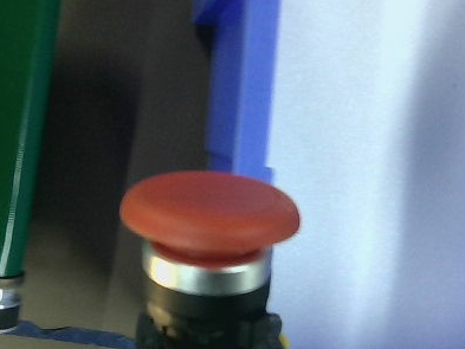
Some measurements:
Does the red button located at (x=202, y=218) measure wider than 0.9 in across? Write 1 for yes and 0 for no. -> 1
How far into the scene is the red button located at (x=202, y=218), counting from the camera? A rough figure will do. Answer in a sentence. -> The depth is 5 in.
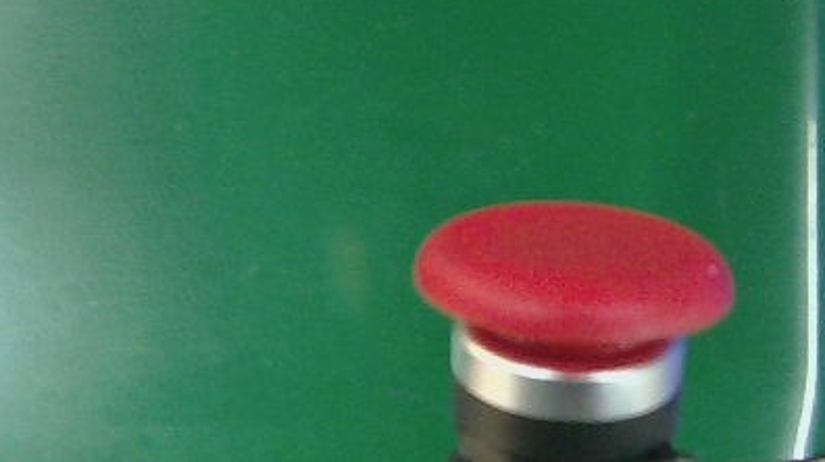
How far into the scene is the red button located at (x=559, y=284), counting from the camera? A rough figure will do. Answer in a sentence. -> The depth is 5 in.
